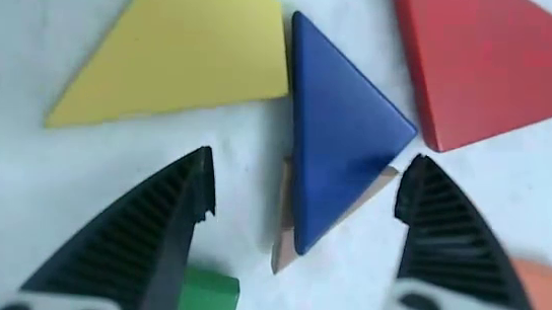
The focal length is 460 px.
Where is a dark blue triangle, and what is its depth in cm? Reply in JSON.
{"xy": [340, 126], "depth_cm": 12.6}
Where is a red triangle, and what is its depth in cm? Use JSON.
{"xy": [466, 68], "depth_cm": 12.9}
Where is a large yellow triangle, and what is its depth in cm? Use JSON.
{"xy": [197, 27], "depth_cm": 12.6}
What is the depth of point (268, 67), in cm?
12.8
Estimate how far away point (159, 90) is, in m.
0.13
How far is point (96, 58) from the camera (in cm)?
12.7
